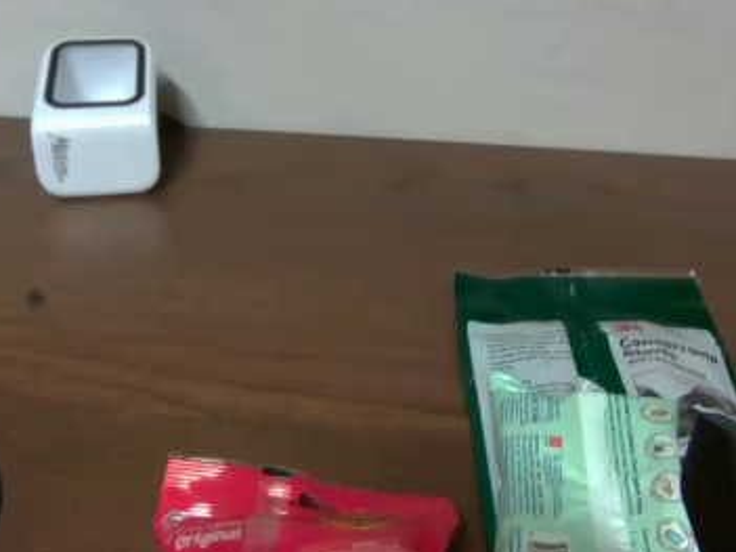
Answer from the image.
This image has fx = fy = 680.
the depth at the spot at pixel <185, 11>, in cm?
Roughly 54.9 centimetres
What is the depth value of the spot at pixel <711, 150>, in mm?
Roughly 599 millimetres
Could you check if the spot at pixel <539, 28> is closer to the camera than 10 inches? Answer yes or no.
No
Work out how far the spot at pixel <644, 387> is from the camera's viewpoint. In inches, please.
Roughly 12.9 inches
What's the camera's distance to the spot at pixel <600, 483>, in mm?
Roughly 266 millimetres
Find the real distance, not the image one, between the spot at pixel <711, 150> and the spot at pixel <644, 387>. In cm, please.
Roughly 35.7 centimetres
